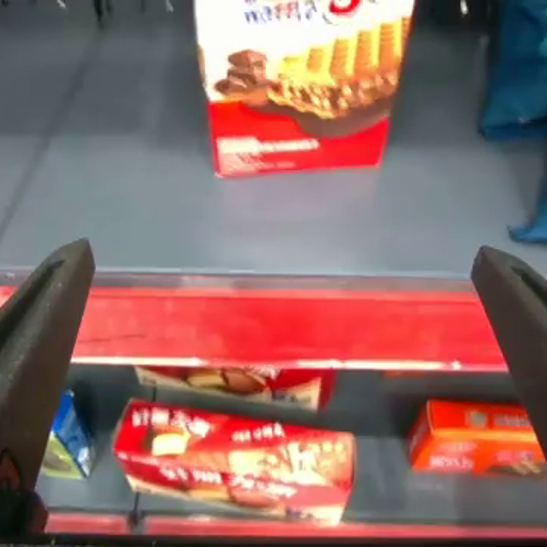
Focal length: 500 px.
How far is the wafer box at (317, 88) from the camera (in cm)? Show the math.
Actual size ≈ 10.2 cm
Edge pixels: (204, 88), (398, 88)
Size in pixels = 398 − 204 = 194 px
Depth = focal length × actual size / size in pixels = 500 × 10.2 / 194 = 26.3 cm
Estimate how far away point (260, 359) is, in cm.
25.1
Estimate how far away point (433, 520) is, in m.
0.56
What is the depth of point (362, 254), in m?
0.25
